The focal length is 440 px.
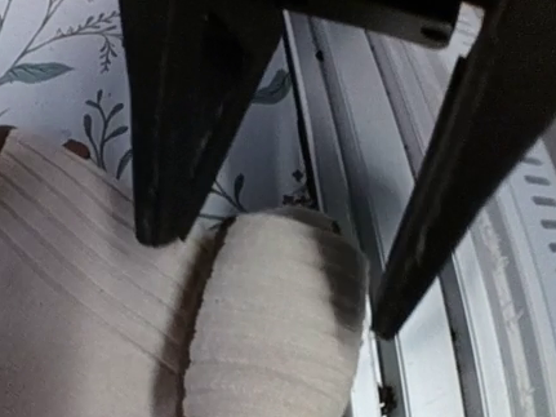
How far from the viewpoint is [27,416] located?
84 mm

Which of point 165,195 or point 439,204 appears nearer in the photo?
point 439,204

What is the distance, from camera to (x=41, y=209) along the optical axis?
0.11m

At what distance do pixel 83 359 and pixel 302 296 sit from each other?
55mm

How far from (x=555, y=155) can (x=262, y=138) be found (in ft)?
0.49

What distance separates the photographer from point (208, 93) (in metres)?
0.11

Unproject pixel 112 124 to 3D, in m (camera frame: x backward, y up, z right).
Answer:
(-0.140, 0.029, -0.055)

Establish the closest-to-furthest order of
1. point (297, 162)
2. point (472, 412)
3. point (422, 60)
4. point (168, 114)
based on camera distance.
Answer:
point (168, 114) < point (472, 412) < point (297, 162) < point (422, 60)

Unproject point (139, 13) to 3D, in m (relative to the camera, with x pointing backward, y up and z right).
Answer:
(-0.074, 0.037, -0.025)

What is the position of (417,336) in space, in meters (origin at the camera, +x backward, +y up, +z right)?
(-0.128, -0.039, 0.044)

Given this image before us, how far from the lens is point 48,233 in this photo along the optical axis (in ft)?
0.35

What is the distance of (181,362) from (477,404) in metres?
0.09

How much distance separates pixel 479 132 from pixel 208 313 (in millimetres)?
59

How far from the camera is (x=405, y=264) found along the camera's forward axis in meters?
0.07

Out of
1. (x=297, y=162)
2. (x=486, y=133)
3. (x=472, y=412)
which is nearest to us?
(x=486, y=133)

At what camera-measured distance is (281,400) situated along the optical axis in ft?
0.23

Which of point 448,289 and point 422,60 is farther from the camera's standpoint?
point 422,60

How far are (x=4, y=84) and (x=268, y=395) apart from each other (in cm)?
14.4

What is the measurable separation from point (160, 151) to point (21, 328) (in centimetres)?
5.7

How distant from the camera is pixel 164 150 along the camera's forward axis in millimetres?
86

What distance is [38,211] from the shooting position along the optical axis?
0.11 m

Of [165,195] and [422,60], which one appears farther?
[422,60]

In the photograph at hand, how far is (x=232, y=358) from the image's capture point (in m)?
0.07
